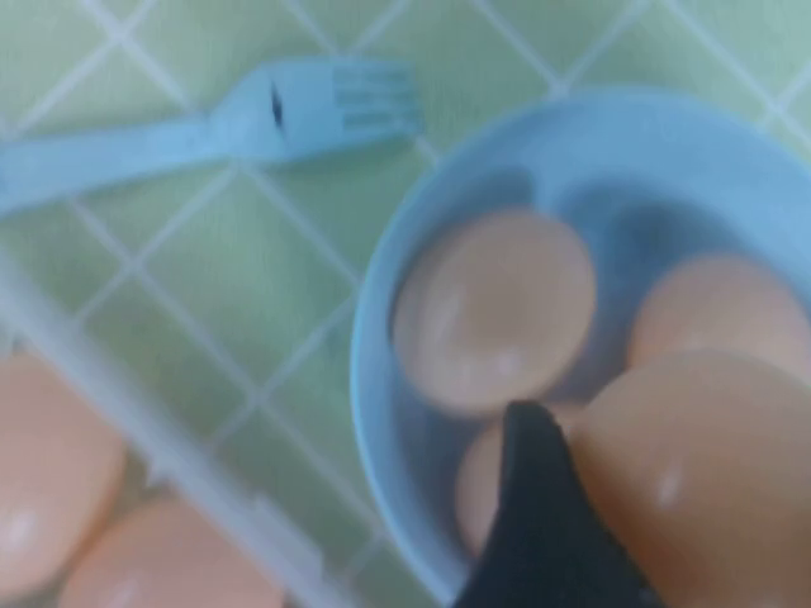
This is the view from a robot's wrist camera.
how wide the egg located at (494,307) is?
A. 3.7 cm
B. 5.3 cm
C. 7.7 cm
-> B
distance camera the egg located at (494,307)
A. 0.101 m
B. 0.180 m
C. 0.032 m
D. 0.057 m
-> B
